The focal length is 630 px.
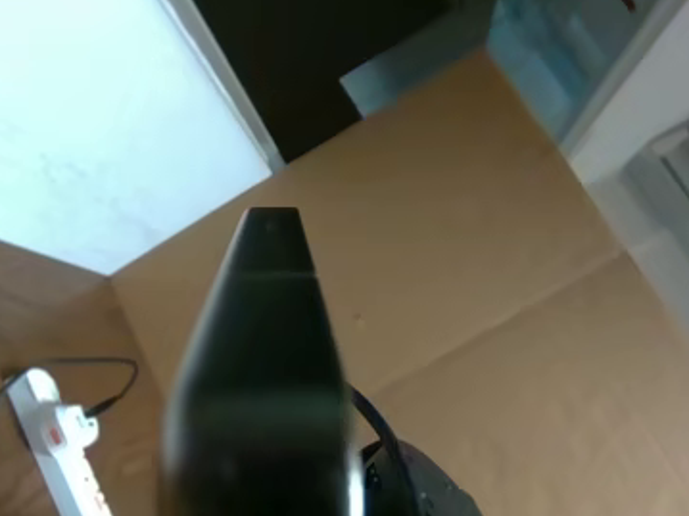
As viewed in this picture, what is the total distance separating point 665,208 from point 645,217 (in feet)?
0.375

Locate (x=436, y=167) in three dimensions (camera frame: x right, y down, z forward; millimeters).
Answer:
(151, -151, 1082)

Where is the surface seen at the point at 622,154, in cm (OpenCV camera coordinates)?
(132.3, -49.5, 316.4)

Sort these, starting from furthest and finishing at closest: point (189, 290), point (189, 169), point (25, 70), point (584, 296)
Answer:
point (189, 290)
point (584, 296)
point (189, 169)
point (25, 70)

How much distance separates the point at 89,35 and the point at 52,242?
407mm

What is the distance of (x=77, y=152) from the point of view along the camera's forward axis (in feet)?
2.383

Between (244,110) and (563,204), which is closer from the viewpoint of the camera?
(244,110)

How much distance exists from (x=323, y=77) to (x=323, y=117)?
0.232ft

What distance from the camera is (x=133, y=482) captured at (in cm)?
79.7

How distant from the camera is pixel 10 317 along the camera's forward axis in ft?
2.373

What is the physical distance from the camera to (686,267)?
367.8 centimetres

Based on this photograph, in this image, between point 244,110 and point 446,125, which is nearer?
point 244,110

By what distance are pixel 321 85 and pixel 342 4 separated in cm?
16.4

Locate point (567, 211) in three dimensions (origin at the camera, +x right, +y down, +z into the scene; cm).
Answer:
(35.4, -7.3, 104.8)

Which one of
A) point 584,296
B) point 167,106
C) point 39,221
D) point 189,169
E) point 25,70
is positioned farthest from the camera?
point 584,296

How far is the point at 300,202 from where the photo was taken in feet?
3.588

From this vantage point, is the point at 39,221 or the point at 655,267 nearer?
the point at 39,221

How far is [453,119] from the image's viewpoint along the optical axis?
109.9 centimetres

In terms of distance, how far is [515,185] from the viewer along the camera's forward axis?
3.493ft

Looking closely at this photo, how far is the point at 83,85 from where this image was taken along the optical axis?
0.628m

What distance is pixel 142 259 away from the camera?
3.641 feet

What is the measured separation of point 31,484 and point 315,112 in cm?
73.8

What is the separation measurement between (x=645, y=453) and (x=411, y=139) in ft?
2.004
